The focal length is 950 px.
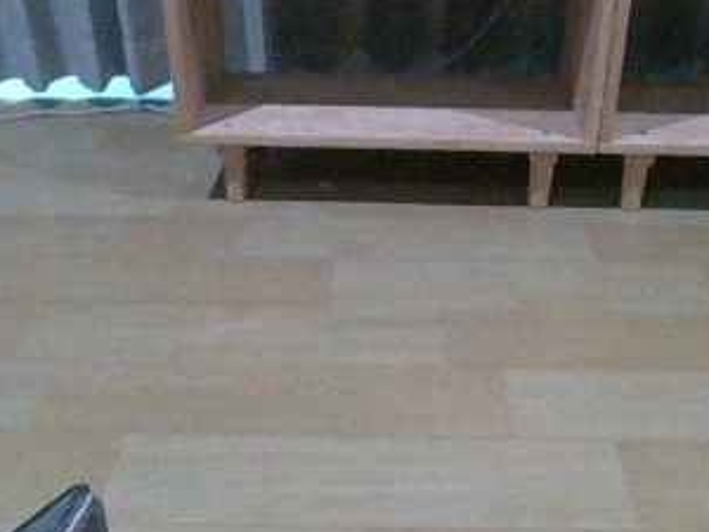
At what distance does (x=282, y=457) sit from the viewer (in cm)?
90.0

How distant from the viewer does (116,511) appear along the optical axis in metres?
0.834

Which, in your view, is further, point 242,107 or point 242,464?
point 242,107

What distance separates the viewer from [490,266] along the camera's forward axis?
124.5 cm

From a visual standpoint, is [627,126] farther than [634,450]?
Yes

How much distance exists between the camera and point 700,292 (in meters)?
1.183

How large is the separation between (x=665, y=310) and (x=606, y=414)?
0.247m

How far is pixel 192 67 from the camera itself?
4.703ft

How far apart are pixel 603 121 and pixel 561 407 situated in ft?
2.010

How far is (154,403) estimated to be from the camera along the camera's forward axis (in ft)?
3.195

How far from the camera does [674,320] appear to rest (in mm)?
1122

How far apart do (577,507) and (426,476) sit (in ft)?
0.466

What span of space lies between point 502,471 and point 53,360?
0.502 m

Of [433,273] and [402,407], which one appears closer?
[402,407]

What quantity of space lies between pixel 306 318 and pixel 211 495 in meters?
0.315

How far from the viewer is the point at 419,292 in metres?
1.178

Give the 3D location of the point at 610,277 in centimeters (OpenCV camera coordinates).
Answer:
(33.5, 1.6, 122.1)

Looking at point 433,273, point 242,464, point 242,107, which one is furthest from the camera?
point 242,107

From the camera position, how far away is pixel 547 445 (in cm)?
91.3

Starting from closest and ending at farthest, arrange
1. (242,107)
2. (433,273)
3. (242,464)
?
(242,464) → (433,273) → (242,107)

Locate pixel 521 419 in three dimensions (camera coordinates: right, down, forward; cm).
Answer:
(17.1, 15.7, 95.1)

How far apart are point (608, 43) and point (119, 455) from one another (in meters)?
0.904

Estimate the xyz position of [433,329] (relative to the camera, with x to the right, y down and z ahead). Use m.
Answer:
(0.093, 0.076, 1.102)
